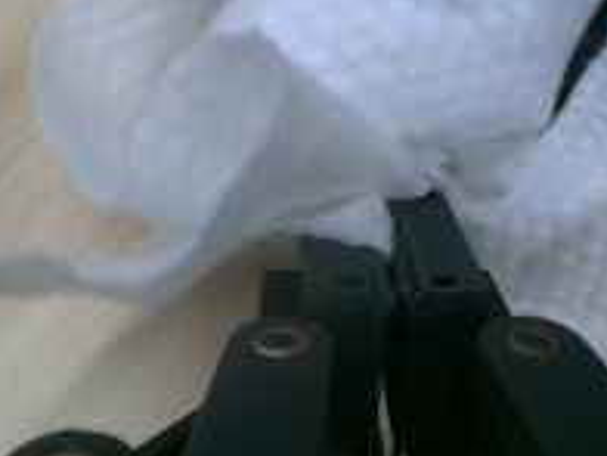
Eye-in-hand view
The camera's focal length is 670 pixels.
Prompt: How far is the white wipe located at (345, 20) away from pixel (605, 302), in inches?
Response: About 2in apart.

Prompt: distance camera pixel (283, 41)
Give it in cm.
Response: Approximately 7cm.

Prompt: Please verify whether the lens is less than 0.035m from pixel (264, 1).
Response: No.

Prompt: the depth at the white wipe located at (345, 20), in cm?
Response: Looks like 7cm.

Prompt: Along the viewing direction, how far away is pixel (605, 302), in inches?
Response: 3in or so.

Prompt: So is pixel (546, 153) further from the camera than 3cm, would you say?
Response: Yes.

